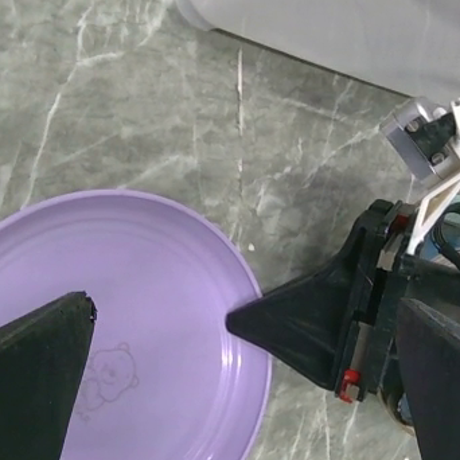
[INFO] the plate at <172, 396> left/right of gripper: Left.
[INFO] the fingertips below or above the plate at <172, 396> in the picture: Above.
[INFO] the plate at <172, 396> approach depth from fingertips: 49 millimeters.
